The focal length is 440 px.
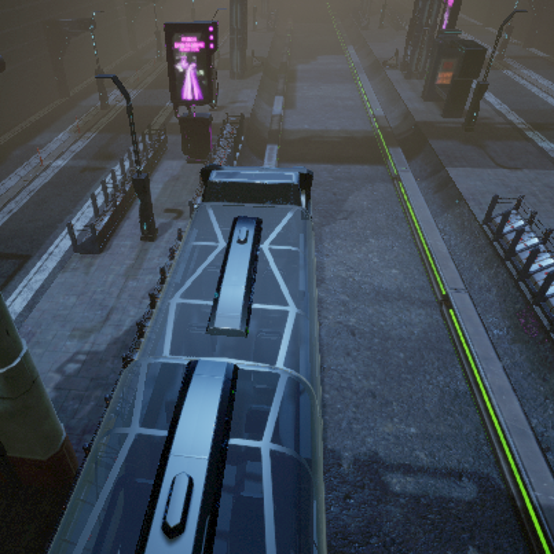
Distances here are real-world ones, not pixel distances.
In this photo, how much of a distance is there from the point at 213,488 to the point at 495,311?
1379 centimetres

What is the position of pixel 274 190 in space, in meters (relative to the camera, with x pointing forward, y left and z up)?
(9.64, 0.12, 1.82)

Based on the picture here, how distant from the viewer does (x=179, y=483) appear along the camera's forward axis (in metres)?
3.46

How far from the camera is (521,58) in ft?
141

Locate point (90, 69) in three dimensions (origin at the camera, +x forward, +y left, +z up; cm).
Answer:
(3728, 1629, 1786)

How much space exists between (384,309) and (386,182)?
10485 millimetres

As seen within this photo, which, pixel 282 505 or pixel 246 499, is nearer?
pixel 246 499

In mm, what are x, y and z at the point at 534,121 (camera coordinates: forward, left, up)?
(28707, -14604, 8878)

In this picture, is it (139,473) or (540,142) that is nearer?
(139,473)

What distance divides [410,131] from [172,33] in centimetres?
1557

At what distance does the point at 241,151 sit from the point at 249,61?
22353mm

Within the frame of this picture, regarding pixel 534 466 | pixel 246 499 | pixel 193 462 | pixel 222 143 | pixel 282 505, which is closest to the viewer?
pixel 193 462

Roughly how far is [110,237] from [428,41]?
29731 mm

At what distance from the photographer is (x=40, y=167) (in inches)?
847

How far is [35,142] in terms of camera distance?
2440 centimetres

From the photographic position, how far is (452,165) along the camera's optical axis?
23021mm

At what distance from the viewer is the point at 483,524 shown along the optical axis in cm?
981

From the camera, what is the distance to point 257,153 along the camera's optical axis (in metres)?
26.2

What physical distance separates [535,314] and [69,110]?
29499mm

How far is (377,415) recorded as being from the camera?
11.9m

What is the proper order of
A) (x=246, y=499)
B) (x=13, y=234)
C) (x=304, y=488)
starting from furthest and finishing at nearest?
(x=13, y=234)
(x=304, y=488)
(x=246, y=499)

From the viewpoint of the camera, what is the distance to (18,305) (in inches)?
505
